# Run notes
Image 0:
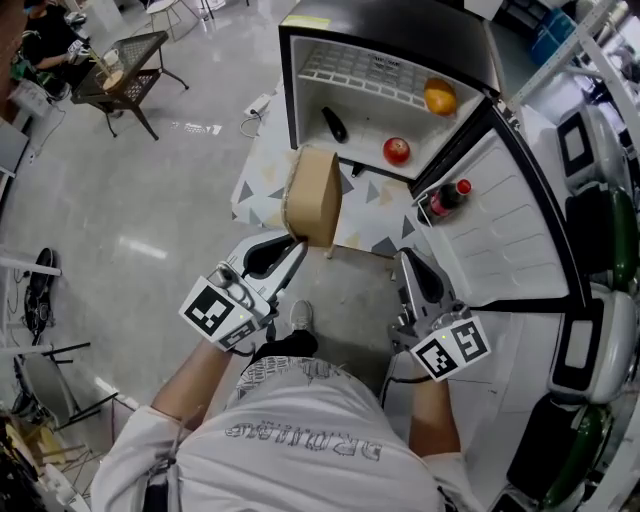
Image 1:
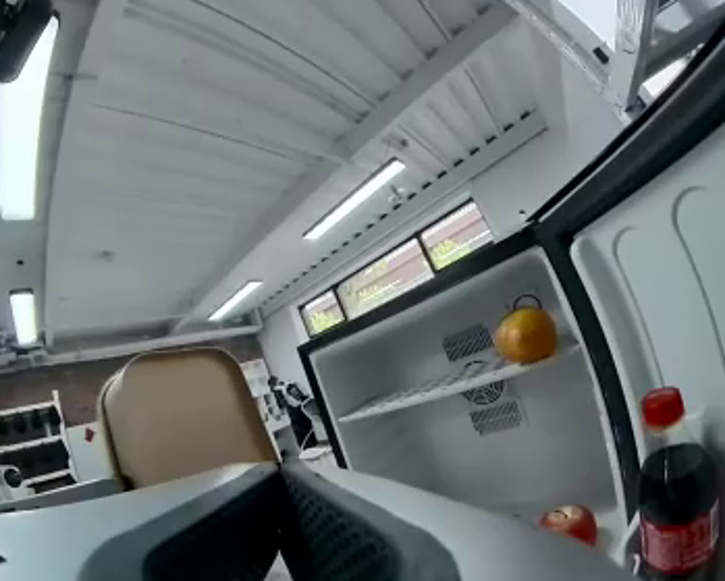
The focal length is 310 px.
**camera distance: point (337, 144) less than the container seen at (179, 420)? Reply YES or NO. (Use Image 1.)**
NO.

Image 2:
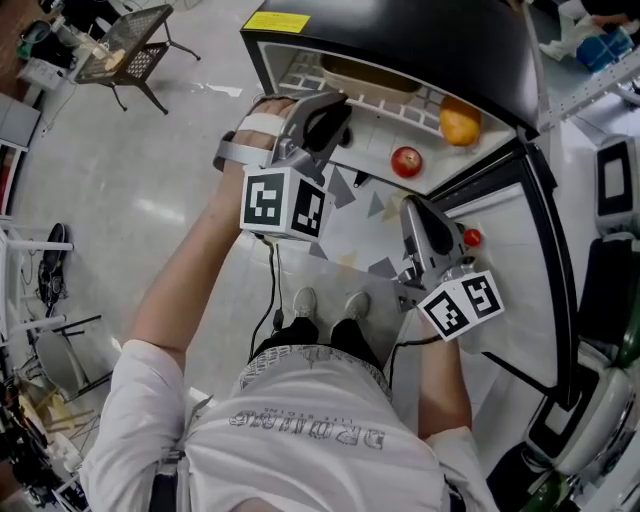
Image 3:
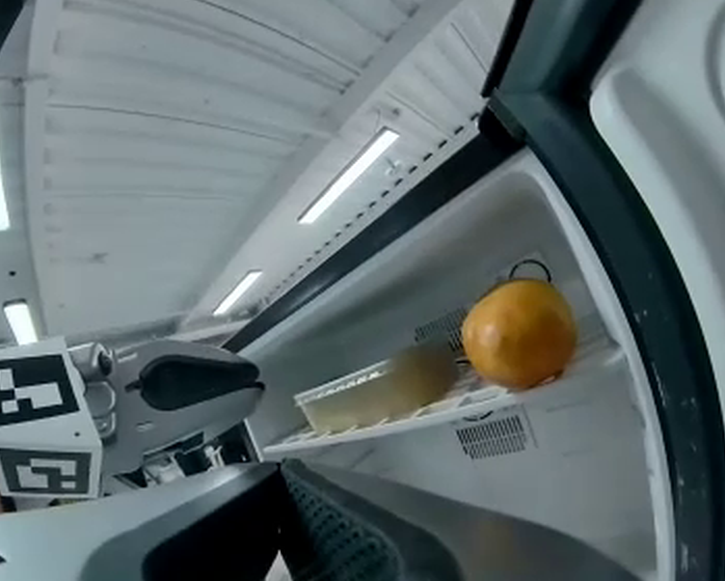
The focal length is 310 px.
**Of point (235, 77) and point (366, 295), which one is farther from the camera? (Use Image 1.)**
Point (366, 295).

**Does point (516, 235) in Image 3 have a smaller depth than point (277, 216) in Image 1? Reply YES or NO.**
YES.

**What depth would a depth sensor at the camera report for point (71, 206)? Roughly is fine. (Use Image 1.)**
~5 ft.

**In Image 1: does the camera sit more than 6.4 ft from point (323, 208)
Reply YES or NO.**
YES.

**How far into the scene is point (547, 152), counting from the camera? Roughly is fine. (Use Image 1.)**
~11 ft.

